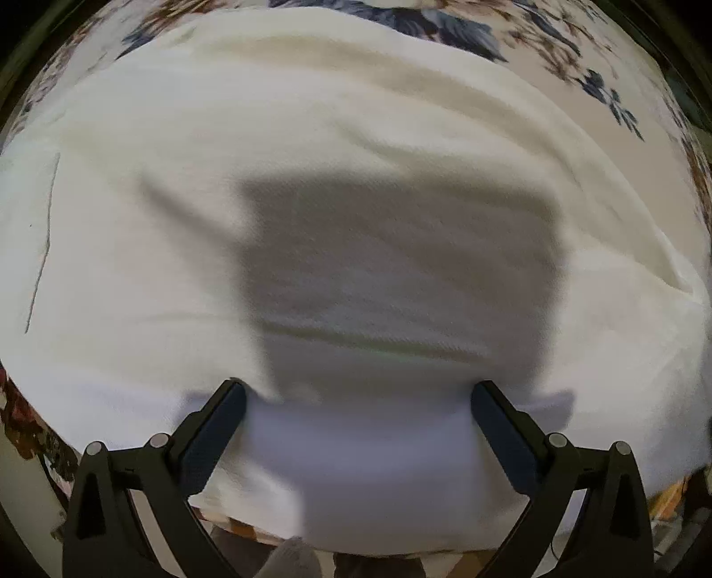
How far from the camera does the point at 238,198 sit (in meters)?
0.087

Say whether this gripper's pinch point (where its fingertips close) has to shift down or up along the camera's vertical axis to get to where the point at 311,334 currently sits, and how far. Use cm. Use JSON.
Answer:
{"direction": "up", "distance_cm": 2.3}

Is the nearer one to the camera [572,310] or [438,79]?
[438,79]

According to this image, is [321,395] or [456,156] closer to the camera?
[456,156]

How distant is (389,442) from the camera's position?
108mm

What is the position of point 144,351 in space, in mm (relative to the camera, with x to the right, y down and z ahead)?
(-103, 24, 98)

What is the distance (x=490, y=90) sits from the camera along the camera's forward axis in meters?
0.074

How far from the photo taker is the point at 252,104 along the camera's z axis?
7.8cm

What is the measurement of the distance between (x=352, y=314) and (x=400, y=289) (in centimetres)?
1.9

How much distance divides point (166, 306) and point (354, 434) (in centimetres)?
9.8

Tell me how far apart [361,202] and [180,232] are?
0.239ft

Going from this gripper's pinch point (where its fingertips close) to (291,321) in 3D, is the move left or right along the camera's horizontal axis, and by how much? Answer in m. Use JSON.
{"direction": "left", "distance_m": 0.025}

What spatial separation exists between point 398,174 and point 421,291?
41 mm

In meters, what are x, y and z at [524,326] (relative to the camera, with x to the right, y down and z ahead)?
(0.069, 0.010, 0.099)

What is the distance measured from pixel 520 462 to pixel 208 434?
102 millimetres

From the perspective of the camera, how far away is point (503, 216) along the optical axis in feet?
0.287

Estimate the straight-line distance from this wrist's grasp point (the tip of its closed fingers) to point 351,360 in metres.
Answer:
0.033

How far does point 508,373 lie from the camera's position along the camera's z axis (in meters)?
0.104

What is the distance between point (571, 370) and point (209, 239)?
0.175 meters

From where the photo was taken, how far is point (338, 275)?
9.3cm

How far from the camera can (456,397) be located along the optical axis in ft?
0.345

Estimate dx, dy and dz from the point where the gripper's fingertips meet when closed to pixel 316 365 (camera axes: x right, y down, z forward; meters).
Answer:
(-0.017, -0.010, -0.029)

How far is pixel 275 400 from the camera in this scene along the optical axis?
0.343ft

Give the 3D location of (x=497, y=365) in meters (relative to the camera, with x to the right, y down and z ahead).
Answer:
(0.058, 0.027, 0.103)
